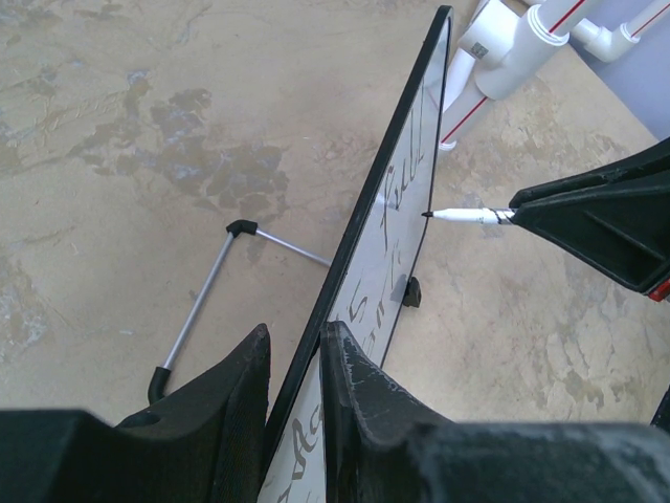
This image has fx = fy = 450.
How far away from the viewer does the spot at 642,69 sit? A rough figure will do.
25 inches
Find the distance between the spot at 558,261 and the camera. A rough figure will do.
19 inches
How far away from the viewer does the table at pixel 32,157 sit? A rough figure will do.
13 inches
